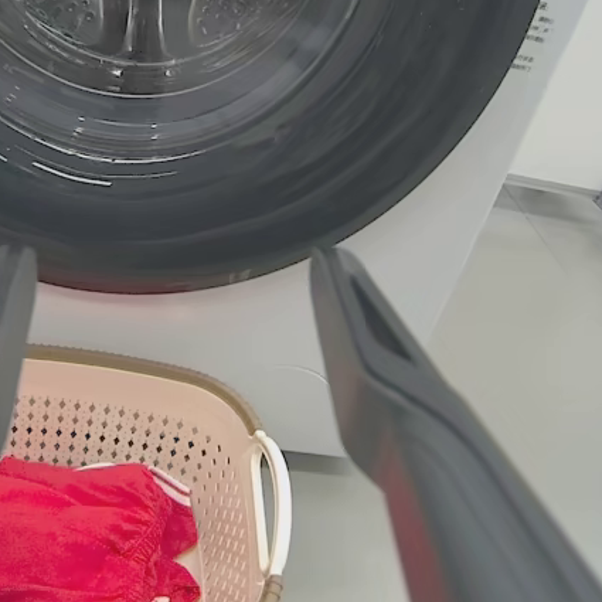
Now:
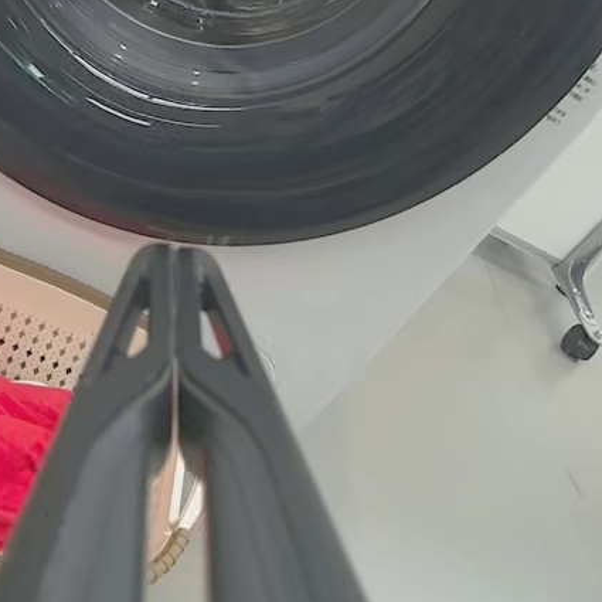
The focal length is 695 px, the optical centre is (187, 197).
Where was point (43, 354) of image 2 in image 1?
[101, 434]
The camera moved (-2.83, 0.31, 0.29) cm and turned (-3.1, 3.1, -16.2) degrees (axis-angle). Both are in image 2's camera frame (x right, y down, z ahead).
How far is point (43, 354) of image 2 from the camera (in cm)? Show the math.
Same point in image 1: (101, 434)
Lens distortion: small
Corrected for the turn = (101, 434) rotated by (3.1, -3.1, 16.2) degrees = (7, 357)
Shift in x = 7 - 43 = -36 px
Pixels from centre = 7 - 187 = -180 px
Depth = (focal length × move right - pixels from centre × move ahead) / shift = (695 × (-2.83) - (-180) × 0.29) / (-36) = (-1966.85 - (-52.2)) / (-36) = -1914.65 / (-36) = 53.2 cm
